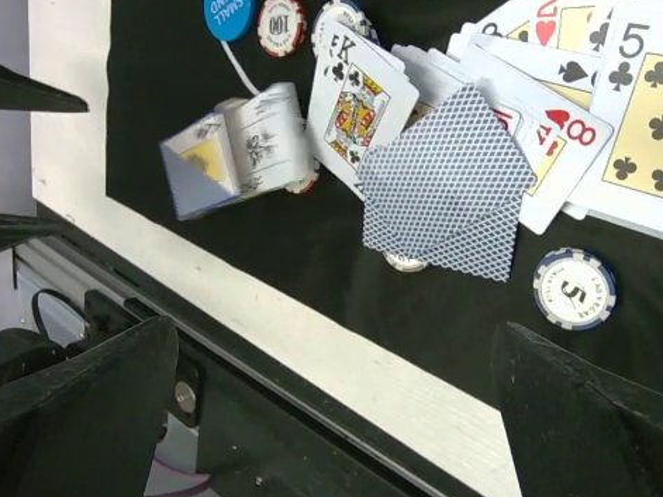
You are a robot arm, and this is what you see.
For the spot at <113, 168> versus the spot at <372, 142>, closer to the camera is the spot at <372, 142>.
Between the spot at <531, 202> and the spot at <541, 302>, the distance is 52 mm.
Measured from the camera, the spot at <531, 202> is 282 mm away.
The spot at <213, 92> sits 434 mm from the camera.
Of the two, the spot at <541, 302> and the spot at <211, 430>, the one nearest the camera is the spot at <541, 302>.
